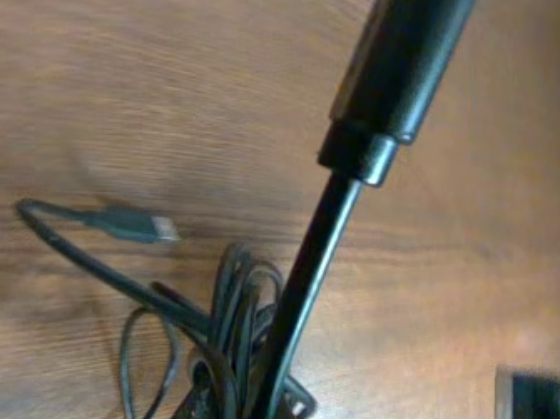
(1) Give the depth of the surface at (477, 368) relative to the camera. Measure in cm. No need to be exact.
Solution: Around 49 cm.
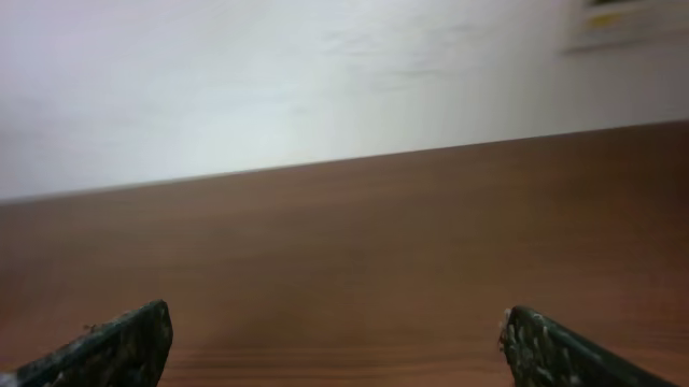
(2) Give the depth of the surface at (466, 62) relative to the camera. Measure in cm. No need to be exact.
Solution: Around 55 cm.
